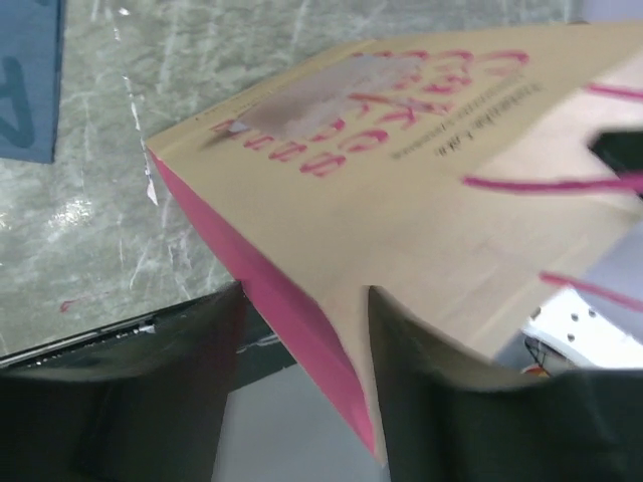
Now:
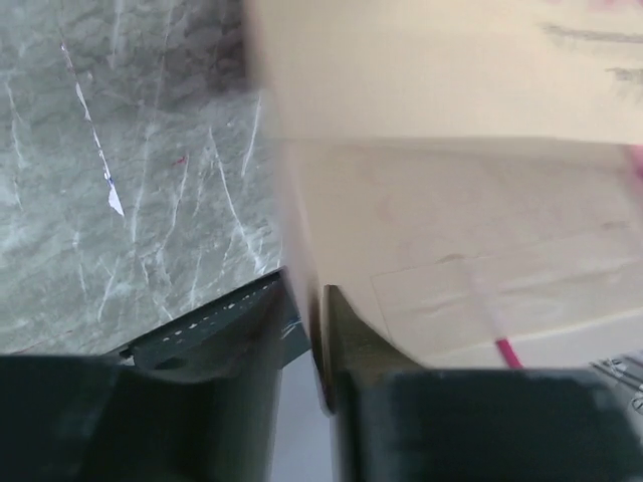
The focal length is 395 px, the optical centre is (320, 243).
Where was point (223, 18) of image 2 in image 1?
[247, 59]
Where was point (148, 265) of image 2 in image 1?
[173, 249]
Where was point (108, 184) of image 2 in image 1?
[147, 179]
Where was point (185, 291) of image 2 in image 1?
[202, 276]
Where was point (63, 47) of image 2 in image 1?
[126, 77]
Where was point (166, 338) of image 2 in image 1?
[183, 315]
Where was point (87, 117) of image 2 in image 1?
[137, 128]
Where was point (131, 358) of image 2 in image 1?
[152, 326]
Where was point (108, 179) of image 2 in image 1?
[147, 175]
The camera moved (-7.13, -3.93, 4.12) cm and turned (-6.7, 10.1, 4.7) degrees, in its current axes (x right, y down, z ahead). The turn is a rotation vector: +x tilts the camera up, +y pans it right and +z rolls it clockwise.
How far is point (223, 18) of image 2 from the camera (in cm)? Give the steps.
In image 1: (247, 59)
Lens distortion: small
Corrected for the turn = (247, 59) rotated by (6.7, -10.1, -4.7) degrees = (145, -3)
Parallax in x = 145 - 223 = -78 px
Pixels from centre = 145 - 320 = -175 px
Depth = (focal length * move right - pixels from centre * move ahead) / parallax = (395 * (-7.13) - (-175) * 4.12) / (-78) = (-2816.35 - (-721)) / (-78) = -2095.35 / (-78) = 26.9 cm
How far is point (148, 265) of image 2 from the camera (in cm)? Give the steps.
In image 1: (173, 249)
Lens distortion: small
Corrected for the turn = (173, 249) rotated by (6.7, -10.1, -4.7) degrees = (86, 217)
Parallax in x = 86 - 148 = -62 px
Pixels from centre = 86 - 320 = -234 px
Depth = (focal length * move right - pixels from centre * move ahead) / parallax = (395 * (-7.13) - (-234) * 4.12) / (-62) = (-2816.35 - (-964.08)) / (-62) = -1852.27 / (-62) = 29.9 cm
